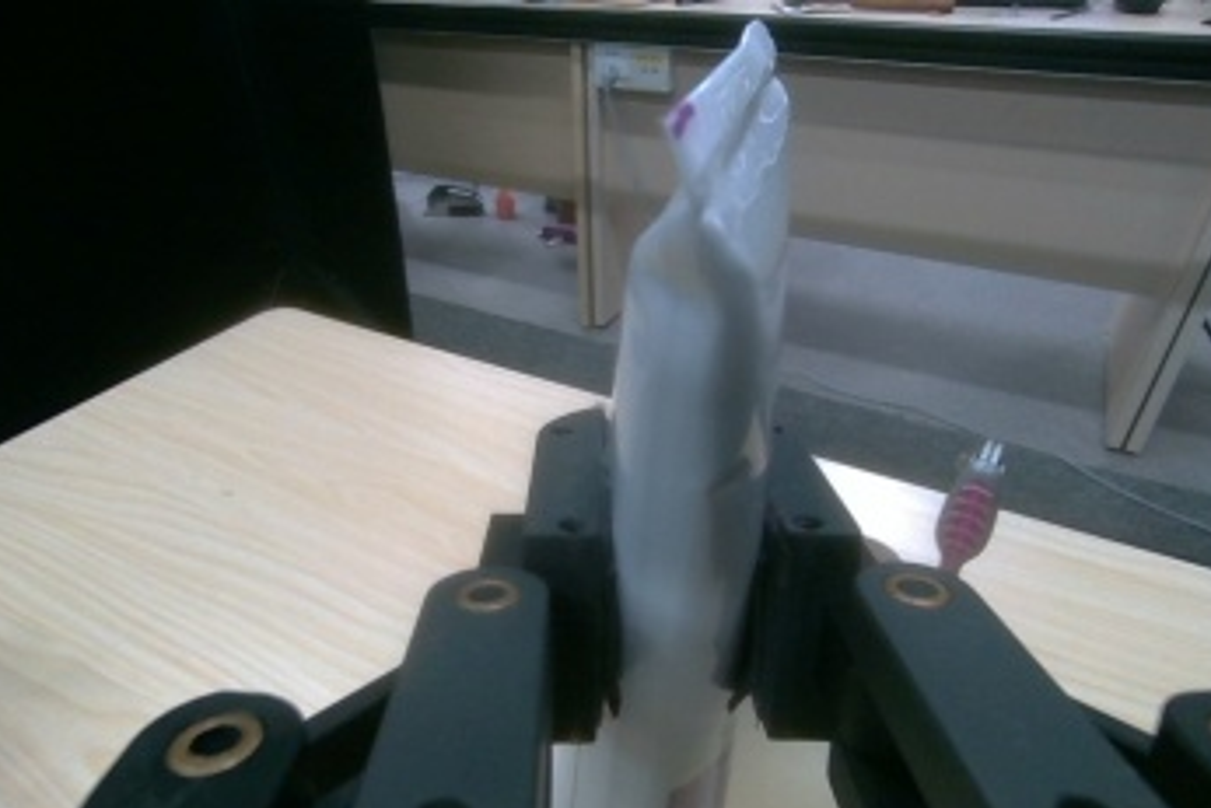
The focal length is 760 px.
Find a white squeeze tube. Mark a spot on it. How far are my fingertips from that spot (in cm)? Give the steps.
Where the fingertips would meet: pixel (651, 465), depth ≈ 11.2 cm
White squeeze tube: pixel (701, 309), depth ≈ 6.7 cm
Forward = object depth - fingertip depth = 6.7 - 11.2 = -4.5 cm
Right of the fingertips ≈ 0.1 cm
Down from the fingertips ≈ -1.6 cm
Straight-line distance = √(forward² + right² + down²) = √((-4.5)² + 0.1² + (-1.6)²) = 4.8 cm
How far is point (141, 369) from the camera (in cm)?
135.0
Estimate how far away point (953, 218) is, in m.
1.410
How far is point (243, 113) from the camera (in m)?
1.413
